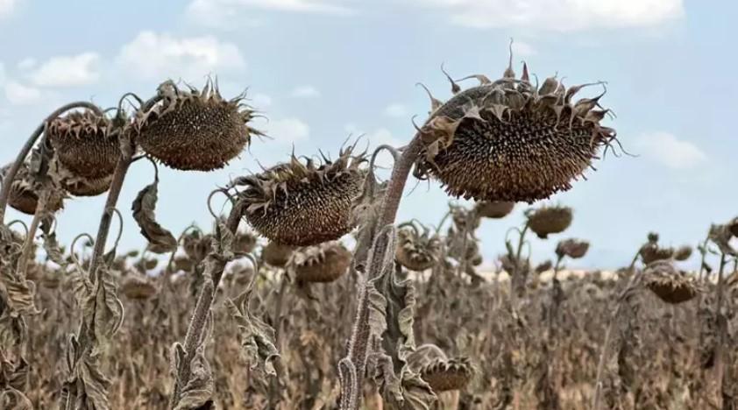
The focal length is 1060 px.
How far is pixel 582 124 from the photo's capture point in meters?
2.39

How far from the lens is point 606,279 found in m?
15.1

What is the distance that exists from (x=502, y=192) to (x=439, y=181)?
0.49 ft

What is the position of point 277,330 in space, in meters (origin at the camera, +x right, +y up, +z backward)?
(-0.54, -0.74, -6.27)

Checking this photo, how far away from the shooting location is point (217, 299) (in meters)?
11.5

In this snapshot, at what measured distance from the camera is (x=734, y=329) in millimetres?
7230

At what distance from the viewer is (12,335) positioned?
3.74 meters

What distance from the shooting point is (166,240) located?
3.43 metres

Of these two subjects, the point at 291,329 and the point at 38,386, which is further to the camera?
the point at 291,329

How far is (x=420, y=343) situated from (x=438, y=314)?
3.93ft

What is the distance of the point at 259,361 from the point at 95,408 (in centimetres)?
67

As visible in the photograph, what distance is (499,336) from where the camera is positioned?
898 cm

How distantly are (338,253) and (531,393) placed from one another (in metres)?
2.29

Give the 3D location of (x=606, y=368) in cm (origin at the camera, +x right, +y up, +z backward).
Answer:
(132, -91, -592)

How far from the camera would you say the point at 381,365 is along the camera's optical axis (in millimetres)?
2346

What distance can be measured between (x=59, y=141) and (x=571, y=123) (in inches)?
78.4

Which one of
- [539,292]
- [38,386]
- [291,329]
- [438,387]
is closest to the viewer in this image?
[438,387]

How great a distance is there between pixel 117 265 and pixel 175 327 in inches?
97.9

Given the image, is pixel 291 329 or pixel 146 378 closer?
pixel 146 378

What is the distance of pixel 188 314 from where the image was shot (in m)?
11.0

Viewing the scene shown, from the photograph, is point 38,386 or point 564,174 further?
point 38,386

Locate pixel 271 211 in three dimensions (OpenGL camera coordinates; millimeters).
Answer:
(-275, -19, -2984)

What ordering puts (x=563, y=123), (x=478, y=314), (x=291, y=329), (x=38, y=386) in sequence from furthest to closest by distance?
(x=478, y=314)
(x=291, y=329)
(x=38, y=386)
(x=563, y=123)
